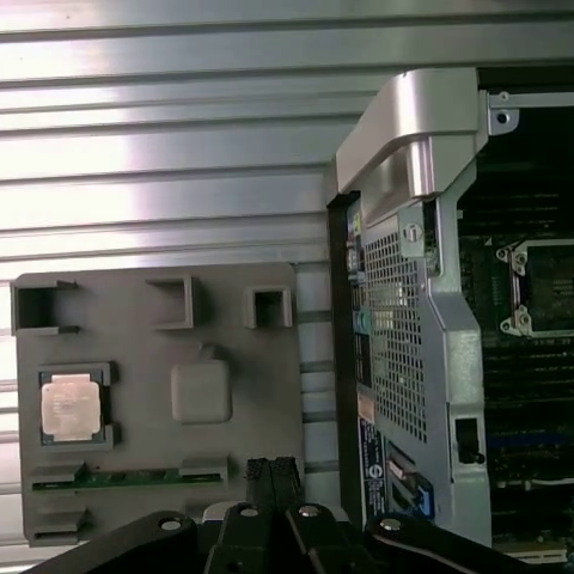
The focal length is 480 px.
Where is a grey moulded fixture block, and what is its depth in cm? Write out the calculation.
Location: (268, 305)
Edges: (244, 307), (292, 307)
Size in pixels = 292 − 244 = 48 px
Physical size ≈ 3.3 cm
Distance from the camera = focal length × physical size / size in pixels = 480 × 3.3 / 48 = 33.0 cm
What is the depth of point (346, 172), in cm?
30.4
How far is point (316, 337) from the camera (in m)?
0.378
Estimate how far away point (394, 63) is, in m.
0.383
